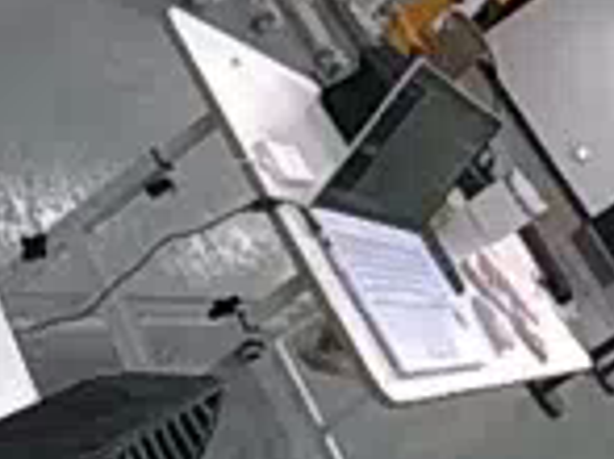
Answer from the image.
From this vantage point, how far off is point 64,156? 2.3 m
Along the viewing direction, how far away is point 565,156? 8.4 m
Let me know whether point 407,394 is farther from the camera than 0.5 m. Yes
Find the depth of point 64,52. 2.6 m
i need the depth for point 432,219 1.6 m
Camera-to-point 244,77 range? 1.3 m
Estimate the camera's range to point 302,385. 2.3 m
